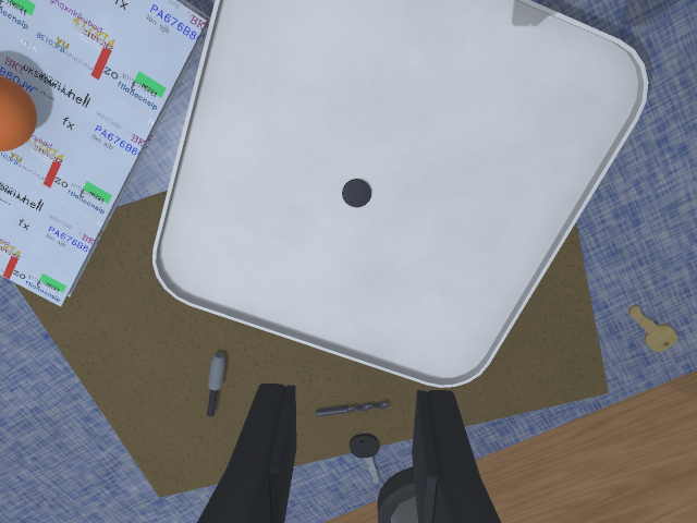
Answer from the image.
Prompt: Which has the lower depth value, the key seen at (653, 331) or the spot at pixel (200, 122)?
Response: The spot at pixel (200, 122).

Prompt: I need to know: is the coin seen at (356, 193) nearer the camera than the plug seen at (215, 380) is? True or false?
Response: True.

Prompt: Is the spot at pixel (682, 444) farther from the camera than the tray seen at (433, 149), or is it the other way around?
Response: The spot at pixel (682, 444).

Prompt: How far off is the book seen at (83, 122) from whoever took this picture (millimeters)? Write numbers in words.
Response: Three hundred fifty-two millimetres.

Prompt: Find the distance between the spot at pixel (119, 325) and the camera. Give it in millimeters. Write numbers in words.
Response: Four hundred thirty-five millimetres.

